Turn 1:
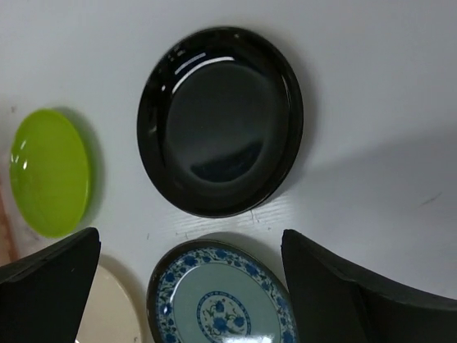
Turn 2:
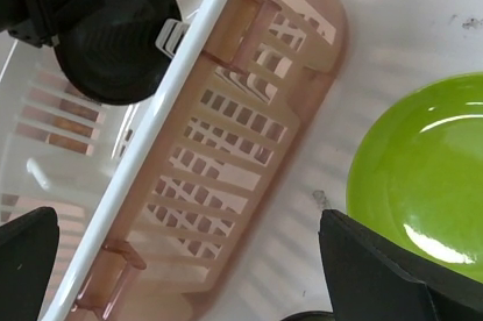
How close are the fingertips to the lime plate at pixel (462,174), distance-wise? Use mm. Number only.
220
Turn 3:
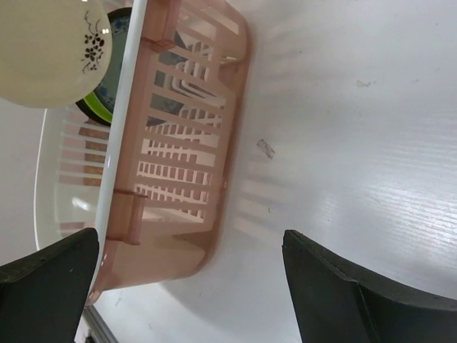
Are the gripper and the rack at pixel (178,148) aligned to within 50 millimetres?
no
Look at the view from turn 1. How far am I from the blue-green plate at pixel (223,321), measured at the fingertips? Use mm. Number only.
166
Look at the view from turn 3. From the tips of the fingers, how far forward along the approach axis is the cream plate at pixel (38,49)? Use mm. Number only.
253
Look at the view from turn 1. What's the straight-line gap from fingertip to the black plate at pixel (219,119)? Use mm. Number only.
143
